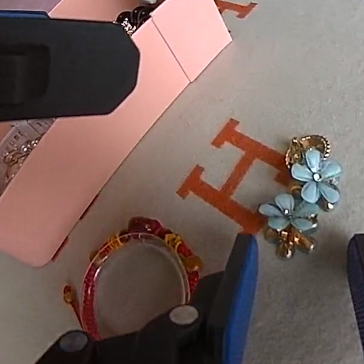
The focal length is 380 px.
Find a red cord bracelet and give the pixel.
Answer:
[143, 273]

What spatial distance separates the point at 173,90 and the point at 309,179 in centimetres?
9.9

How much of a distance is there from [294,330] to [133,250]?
0.080 meters

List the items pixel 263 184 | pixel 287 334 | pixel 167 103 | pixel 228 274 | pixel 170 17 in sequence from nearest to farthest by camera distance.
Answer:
pixel 228 274 < pixel 287 334 < pixel 263 184 < pixel 170 17 < pixel 167 103

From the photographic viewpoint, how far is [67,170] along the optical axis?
0.585 feet

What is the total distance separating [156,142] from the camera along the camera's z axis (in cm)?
19.3

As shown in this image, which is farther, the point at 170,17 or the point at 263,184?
the point at 170,17

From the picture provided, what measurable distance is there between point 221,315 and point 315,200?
0.064 m

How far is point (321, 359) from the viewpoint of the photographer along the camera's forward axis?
11.0 cm

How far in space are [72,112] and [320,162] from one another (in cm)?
9.4

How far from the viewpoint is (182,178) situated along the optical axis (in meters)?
0.174

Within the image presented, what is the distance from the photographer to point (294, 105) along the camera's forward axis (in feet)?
0.533

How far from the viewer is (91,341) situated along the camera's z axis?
79mm

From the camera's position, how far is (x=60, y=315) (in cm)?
17.5

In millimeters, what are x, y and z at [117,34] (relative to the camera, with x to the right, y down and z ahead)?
(-14, -28, 69)

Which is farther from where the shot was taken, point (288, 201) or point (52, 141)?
point (52, 141)

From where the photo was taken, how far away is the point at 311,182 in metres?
0.128

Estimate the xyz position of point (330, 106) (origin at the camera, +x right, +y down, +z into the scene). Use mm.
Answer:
(65, -34, 152)
